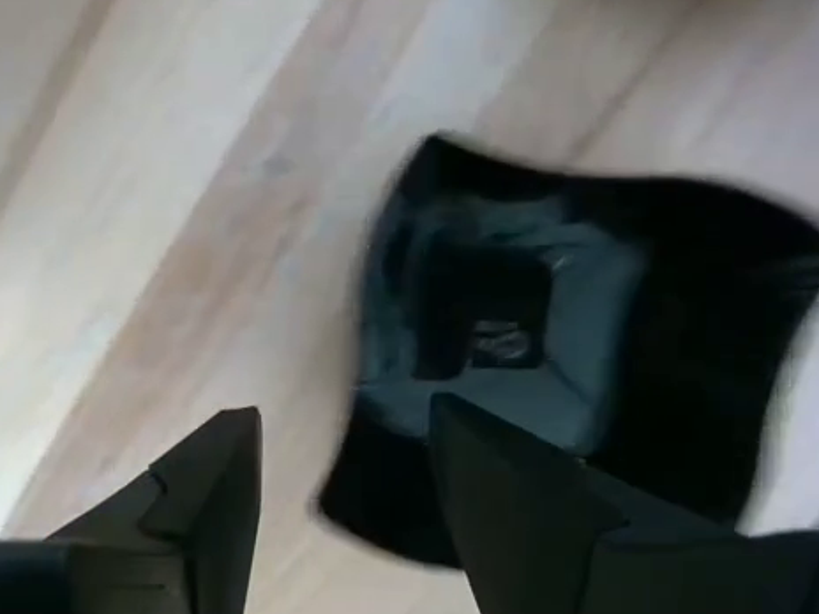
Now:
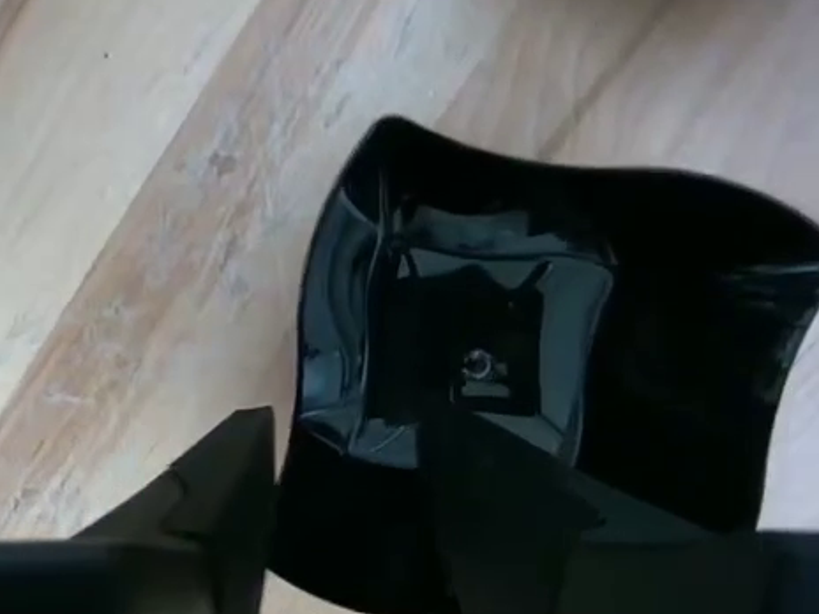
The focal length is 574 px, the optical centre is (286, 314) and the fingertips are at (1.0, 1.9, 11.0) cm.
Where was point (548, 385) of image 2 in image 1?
[576, 364]
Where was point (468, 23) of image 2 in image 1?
[506, 31]
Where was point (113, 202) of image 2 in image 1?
[179, 203]
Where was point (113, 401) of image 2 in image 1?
[182, 378]
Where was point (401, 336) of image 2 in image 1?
[443, 319]
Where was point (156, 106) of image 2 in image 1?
[218, 115]
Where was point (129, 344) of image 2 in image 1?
[196, 328]
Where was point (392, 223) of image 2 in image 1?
[435, 223]
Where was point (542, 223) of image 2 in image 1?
[574, 218]
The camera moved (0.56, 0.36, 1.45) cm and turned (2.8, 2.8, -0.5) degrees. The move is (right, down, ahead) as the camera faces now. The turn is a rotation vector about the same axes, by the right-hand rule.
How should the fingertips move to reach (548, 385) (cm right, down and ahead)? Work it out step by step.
Match in image 1: (576, 364)
Lens distortion: small
Without the rotation = (576, 364) rotated by (-2.8, -2.8, 0.5) degrees = (543, 393)
Shift in y = 393 − 385 = 8 px, too small to triangulate
Depth by eye ≈ 11.3 cm
Right of the camera = (x − centre x) × depth / focal length = (548 − 286) × 11.3 / 574 = 5.2 cm
Down from the camera = (y − centre y) × depth / focal length = (385 − 314) × 11.3 / 574 = 1.4 cm
From the fingertips = (right, down, depth) − fingertips = (5.2, 1.4, 11.3) − (1.0, 1.9, 11.0) = (4.2, -0.5, 0.3) cm
Between the fingers? maybe
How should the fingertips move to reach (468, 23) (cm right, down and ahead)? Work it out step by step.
Match in image 1: (506, 31)
Lens distortion: small
Without the rotation = (506, 31) rotated by (-2.8, -2.8, 0.5) degrees = (472, 71)
Shift in y = 71 − 23 = 48 px
Pixels from centre = 71 − 314 = -243 px
Depth = (focal length × move down − pixels from centre × move ahead) / shift = (574 × 0.36 − (-243) × 1.45) / 48 = (206.64 − (-352.35)) / 48 = 558.99 / 48 = 11.6 cm
Right of the camera = (x − centre x) × depth / focal length = (468 − 286) × 11.6 / 574 = 3.7 cm
Down from the camera = (y − centre y) × depth / focal length = (23 − 314) × 11.6 / 574 = -5.9 cm
From the fingertips = (right, down, depth) − fingertips = (3.7, -5.9, 11.6) − (1.0, 1.9, 11.0) = (2.7, -7.8, 0.6) cm
Between the fingers? no
